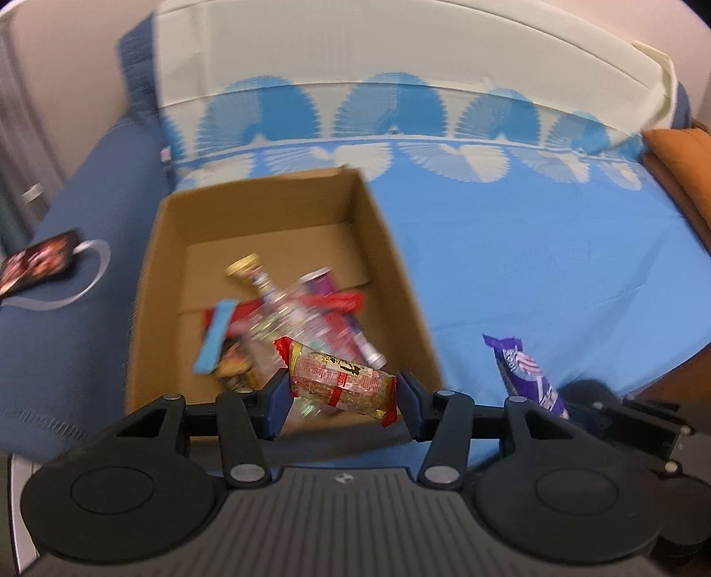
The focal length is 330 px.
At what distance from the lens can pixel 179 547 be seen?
0.04m

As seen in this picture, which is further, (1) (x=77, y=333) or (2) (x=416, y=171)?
(2) (x=416, y=171)

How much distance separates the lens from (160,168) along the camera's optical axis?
1.775 feet

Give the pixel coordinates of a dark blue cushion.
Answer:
(67, 275)

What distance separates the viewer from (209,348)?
36.3 cm

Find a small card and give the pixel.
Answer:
(40,262)

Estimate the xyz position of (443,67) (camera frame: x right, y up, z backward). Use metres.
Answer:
(0.215, 0.513, -0.586)

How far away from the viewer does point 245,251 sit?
1.572 feet

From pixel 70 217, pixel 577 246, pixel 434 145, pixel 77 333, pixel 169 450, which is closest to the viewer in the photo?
pixel 169 450

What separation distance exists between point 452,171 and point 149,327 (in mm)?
633

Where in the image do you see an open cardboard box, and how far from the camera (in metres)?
[382,231], 0.382 metres

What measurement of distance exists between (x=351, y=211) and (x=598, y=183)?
71.6 cm

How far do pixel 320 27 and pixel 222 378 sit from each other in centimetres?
65.0

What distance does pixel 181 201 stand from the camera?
416 millimetres

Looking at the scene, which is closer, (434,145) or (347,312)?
(347,312)

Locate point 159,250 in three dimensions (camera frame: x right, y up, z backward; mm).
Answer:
(-238, 58, -369)

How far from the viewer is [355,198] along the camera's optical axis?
1.546 feet

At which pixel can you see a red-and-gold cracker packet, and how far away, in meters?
(340, 382), 0.144 meters

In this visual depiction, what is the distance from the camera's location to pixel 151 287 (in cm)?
33.4

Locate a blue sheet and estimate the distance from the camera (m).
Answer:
[556,266], 0.505 m

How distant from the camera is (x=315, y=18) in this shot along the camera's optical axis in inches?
18.86

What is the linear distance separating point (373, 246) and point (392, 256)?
2.67 inches
